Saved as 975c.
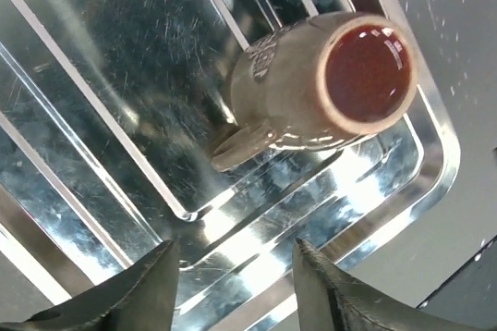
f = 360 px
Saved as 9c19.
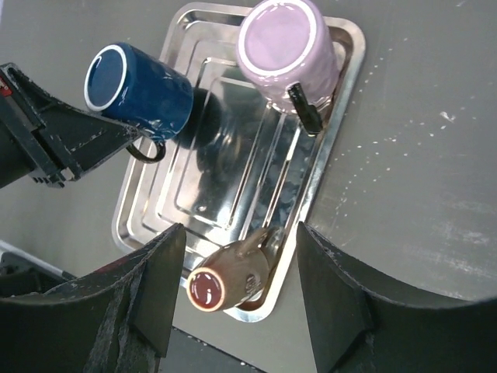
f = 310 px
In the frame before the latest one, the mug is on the right.
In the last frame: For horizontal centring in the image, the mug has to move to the right.
